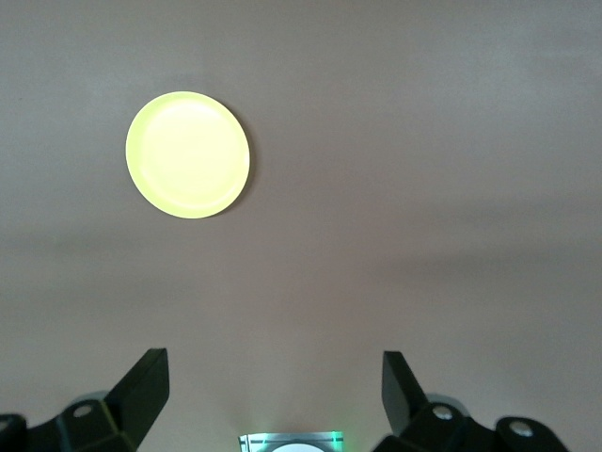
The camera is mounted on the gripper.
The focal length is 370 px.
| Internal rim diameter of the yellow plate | 6.6 inches |
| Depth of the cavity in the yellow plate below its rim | 0.4 inches |
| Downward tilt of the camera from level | 75 degrees |
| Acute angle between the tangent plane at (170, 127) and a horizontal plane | 3 degrees |
